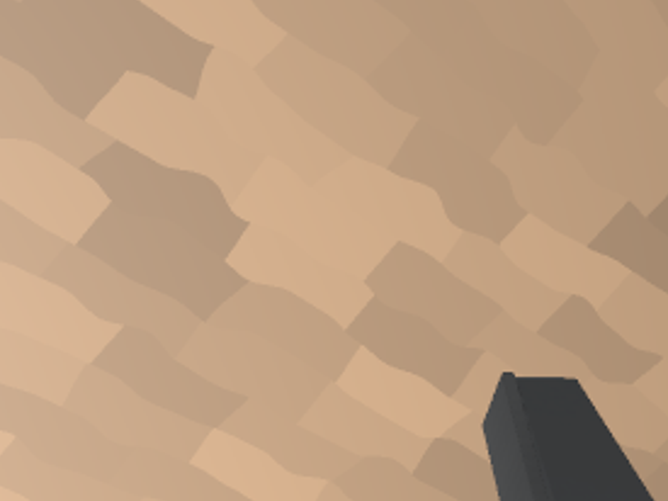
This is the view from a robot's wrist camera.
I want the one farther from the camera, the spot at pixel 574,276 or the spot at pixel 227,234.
The spot at pixel 574,276.
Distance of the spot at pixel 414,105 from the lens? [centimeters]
38 centimeters.
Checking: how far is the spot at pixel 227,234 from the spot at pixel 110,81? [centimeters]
6 centimeters.
